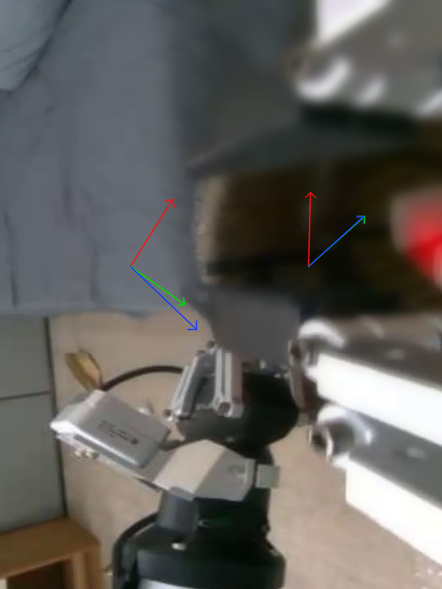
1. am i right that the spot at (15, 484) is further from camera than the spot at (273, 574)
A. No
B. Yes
B
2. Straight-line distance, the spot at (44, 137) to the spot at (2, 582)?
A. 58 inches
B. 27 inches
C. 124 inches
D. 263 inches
A
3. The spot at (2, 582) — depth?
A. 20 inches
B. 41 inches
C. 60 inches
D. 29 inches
C
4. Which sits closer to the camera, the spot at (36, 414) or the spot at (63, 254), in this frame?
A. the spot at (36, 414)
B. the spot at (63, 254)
B
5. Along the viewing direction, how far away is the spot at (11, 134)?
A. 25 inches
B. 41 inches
B
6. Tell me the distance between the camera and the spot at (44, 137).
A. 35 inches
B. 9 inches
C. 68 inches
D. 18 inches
A
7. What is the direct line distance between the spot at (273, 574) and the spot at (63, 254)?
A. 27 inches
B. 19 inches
A
